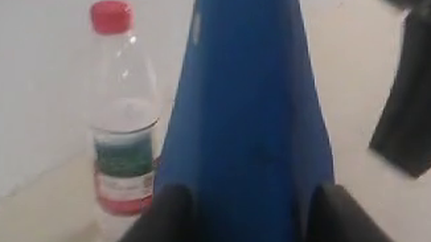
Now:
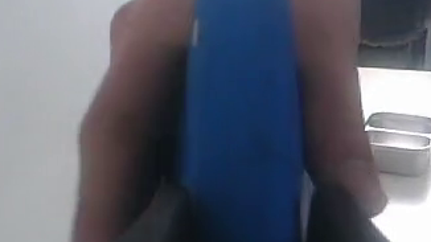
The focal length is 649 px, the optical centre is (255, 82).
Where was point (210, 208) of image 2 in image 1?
on the gripper
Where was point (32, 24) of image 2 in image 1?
out of view
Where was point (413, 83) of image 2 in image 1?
out of view
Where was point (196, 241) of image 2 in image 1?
on the gripper
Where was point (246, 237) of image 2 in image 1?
on the gripper
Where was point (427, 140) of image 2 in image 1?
out of view
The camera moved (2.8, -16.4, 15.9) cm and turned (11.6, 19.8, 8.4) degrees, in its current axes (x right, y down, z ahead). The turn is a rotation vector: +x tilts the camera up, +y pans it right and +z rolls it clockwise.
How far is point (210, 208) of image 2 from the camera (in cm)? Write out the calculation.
In image 1: it moves with the camera, so can't triangulate
Depth by eye ≈ 11.0 cm
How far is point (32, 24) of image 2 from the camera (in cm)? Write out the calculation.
In image 1: out of view, so can't triangulate
Depth by eye ≈ 76.8 cm
